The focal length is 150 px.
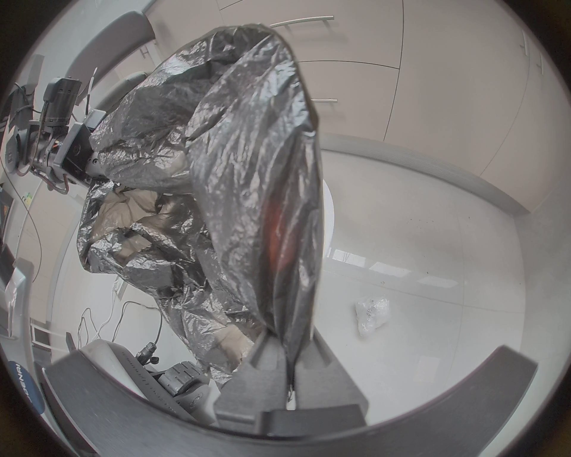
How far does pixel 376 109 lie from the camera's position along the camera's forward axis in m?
0.32

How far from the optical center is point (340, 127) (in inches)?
16.42

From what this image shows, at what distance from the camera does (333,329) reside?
291 mm

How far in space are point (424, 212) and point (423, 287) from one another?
233 mm

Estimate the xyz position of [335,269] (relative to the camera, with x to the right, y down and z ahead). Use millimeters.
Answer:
(120, 101, 356)

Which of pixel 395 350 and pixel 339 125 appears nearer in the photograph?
pixel 395 350

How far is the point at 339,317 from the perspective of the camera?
30.2 cm

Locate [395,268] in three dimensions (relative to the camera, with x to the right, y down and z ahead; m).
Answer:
(0.271, 0.100, 0.326)

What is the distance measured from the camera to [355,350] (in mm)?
261

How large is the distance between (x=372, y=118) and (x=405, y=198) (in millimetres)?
263

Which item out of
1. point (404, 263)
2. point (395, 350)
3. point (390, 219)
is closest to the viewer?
point (395, 350)

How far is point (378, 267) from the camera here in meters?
0.34

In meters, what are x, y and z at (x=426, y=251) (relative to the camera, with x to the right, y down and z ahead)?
(0.383, 0.065, 0.325)

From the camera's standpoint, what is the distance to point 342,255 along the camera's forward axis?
369mm

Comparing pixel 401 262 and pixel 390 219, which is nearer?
pixel 401 262

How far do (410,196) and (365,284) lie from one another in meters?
0.33

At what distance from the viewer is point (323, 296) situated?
33.2 cm

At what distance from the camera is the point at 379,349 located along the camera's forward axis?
0.820 ft

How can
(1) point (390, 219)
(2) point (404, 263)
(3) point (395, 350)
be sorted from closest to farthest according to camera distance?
(3) point (395, 350)
(2) point (404, 263)
(1) point (390, 219)

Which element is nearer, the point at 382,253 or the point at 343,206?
the point at 382,253

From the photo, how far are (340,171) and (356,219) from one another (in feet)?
0.65

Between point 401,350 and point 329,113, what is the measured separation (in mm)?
650

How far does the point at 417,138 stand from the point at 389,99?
0.14 meters
